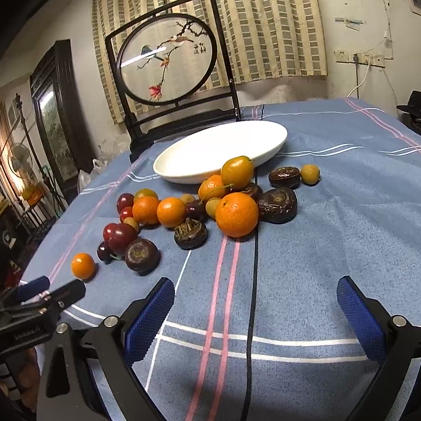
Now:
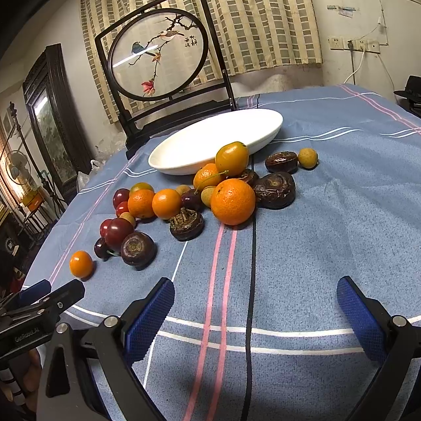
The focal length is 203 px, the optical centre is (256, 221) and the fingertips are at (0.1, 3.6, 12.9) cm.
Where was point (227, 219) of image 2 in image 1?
[231, 232]
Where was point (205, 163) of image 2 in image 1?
[210, 174]
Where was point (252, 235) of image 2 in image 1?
[255, 247]
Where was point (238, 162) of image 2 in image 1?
[244, 176]
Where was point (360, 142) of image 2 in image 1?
[361, 159]
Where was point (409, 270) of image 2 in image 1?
[401, 287]
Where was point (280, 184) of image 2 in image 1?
[283, 200]
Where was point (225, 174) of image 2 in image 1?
[230, 186]
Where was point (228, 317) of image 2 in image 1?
[230, 325]
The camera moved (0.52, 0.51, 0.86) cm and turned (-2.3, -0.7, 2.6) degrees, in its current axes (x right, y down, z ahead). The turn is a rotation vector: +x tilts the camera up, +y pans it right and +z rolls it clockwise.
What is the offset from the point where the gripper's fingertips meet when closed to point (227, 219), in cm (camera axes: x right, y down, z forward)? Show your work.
In image 1: (231, 232)
Lens distortion: small
Without the rotation = (231, 232) rotated by (2.3, 0.7, -2.6) degrees = (234, 225)
Parallax in x = 234 - 227 = 7 px, too small to triangulate
Depth: about 18.5 cm
Right of the camera = (x - centre x) * depth / focal length = (227 - 256) * 18.5 / 203 = -2.6 cm
Down from the camera = (y - centre y) * depth / focal length = (219 - 221) * 18.5 / 203 = -0.2 cm
Offset = (right, down, depth) - fingertips = (-2.6, -0.2, 18.5) - (0.1, 3.6, 12.9) = (-2.7, -3.8, 5.6) cm
Is that point where the fingertips would close? no
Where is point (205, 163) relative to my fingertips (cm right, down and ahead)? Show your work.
In image 1: (210, 174)
Lens distortion: small
Without the rotation = (210, 174) rotated by (2.3, 0.7, -2.6) degrees = (210, 168)
Parallax in x = 210 - 205 = 5 px, too small to triangulate
Depth: about 24.8 cm
Right of the camera: about -6.5 cm
Down from the camera: about -7.4 cm
Offset = (right, down, depth) - fingertips = (-6.5, -7.4, 24.8) - (0.1, 3.6, 12.9) = (-6.6, -11.0, 11.9) cm
Is that point where the fingertips would close? no
